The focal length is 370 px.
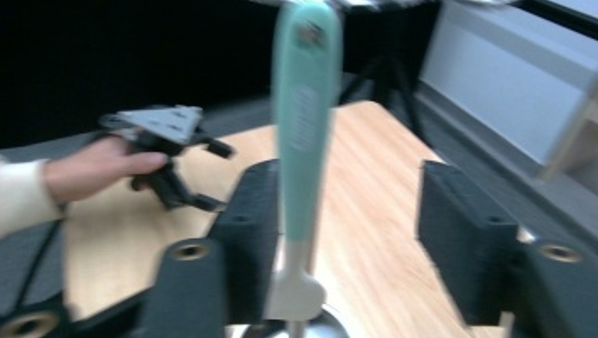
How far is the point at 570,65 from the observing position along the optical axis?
48.79 inches

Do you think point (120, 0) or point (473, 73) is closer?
point (120, 0)

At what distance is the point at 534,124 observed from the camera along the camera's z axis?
1419 mm

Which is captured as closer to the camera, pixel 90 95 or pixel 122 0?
pixel 122 0

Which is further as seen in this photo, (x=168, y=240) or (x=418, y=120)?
(x=418, y=120)

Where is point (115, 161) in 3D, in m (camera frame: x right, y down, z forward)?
(-0.215, -0.009, 0.444)

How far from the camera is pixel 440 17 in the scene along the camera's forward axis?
5.537 ft

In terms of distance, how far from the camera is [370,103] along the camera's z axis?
2.562ft

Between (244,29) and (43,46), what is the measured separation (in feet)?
2.431

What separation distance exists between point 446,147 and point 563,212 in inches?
20.63

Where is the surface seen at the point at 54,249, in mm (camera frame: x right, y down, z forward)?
(-814, 268, 1269)

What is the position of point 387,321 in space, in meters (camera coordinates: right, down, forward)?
(0.106, 0.182, 0.433)

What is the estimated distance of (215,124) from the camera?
66.99 inches

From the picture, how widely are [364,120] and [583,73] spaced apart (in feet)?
3.309

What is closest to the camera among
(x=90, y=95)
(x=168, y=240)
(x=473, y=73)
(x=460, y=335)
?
(x=460, y=335)

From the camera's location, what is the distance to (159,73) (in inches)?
61.52

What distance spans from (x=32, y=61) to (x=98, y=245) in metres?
1.148

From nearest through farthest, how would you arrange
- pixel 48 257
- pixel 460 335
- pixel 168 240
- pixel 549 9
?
pixel 460 335 → pixel 168 240 → pixel 549 9 → pixel 48 257

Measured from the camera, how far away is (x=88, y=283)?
46.5 cm

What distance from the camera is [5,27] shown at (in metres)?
1.227

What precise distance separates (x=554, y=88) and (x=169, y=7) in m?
1.486

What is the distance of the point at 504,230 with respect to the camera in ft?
0.225

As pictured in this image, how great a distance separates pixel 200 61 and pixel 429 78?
1138 mm
